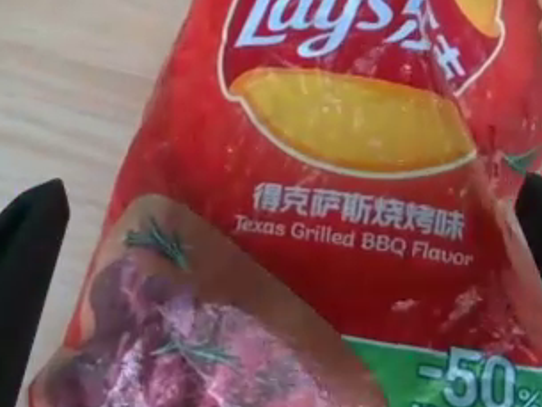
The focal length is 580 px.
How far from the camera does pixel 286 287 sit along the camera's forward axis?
128mm

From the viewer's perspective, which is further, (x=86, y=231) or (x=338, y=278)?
(x=86, y=231)

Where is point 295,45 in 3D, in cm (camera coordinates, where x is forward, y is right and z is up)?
(13.9, 0.6, 3.7)

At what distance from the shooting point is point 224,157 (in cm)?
13.5

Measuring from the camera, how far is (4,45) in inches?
9.96

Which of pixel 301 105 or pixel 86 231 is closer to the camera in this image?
pixel 301 105

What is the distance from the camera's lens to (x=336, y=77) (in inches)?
5.36

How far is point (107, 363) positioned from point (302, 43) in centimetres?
8.5

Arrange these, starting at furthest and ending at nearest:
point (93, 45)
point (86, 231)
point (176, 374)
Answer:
point (93, 45) > point (86, 231) > point (176, 374)

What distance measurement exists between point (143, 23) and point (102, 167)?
0.081 metres

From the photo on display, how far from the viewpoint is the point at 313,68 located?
13.7 cm

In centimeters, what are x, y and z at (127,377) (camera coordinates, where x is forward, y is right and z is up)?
(11.8, -3.0, -3.6)

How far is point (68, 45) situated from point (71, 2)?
28 mm

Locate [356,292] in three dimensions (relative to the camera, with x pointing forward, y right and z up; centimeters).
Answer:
(12.6, 1.8, -1.9)

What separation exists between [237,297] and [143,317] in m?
0.021

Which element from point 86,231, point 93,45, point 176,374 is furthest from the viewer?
point 93,45

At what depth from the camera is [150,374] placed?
118 mm

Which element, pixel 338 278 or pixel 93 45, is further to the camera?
pixel 93 45

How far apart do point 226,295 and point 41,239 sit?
0.041 meters

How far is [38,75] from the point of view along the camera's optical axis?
0.245 m

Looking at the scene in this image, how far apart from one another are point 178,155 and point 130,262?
2.8 centimetres

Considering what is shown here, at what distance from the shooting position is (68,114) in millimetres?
234

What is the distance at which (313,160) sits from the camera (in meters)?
0.132
